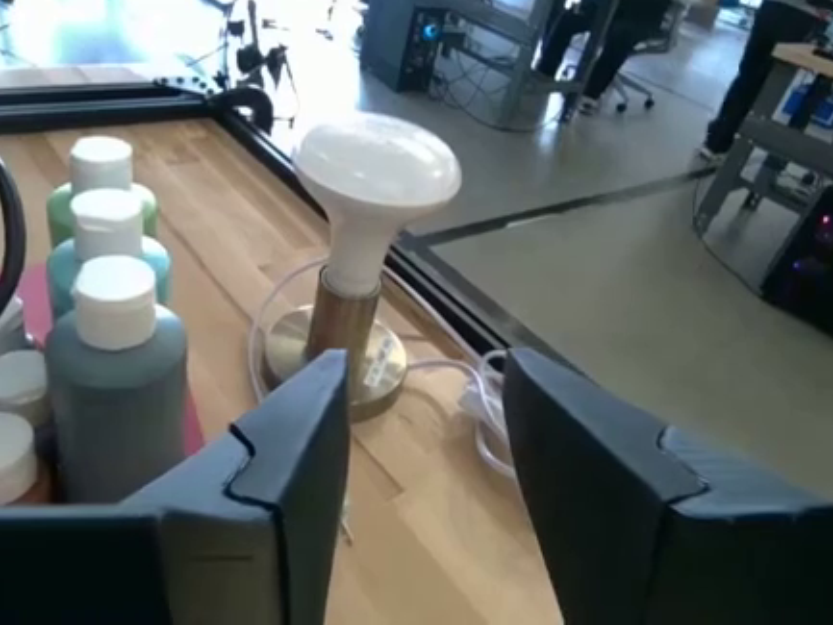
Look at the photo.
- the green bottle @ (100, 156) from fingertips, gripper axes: Left: 14cm, up: 1cm and forward: 18cm
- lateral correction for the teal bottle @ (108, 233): Left
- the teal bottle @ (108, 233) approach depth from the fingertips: 14cm
